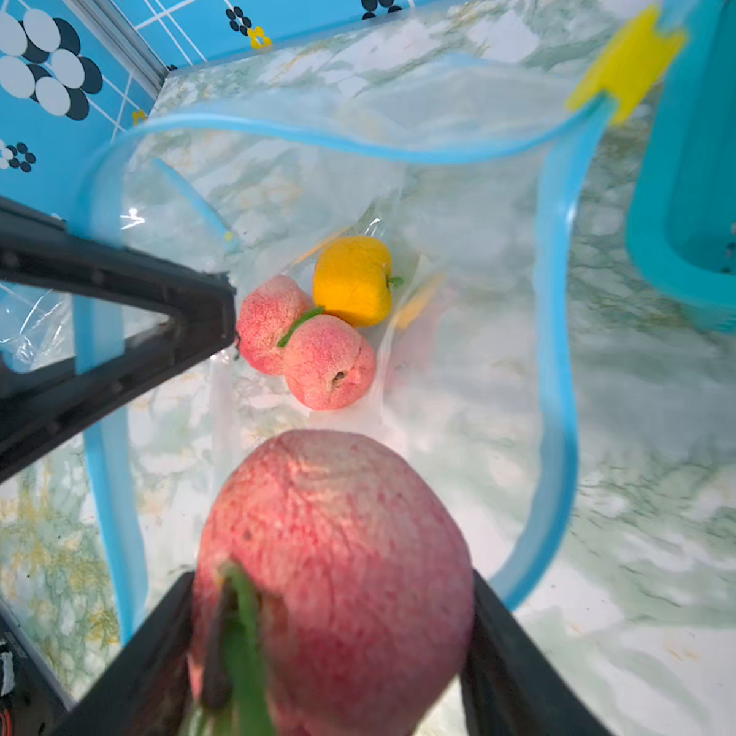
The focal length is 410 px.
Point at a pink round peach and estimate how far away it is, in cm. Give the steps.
Pixel: (329, 366)
Opposite edges: (293, 333), (361, 396)
Apparent span = √((361 − 293)² + (396 − 333)²) = 93 px
Physical span ≈ 6.5 cm
Distance from the camera = focal length × physical span / apparent span = 410 × 6.5 / 93 = 28.7 cm
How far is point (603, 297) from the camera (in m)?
0.27
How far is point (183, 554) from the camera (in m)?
0.36
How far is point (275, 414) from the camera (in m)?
0.36
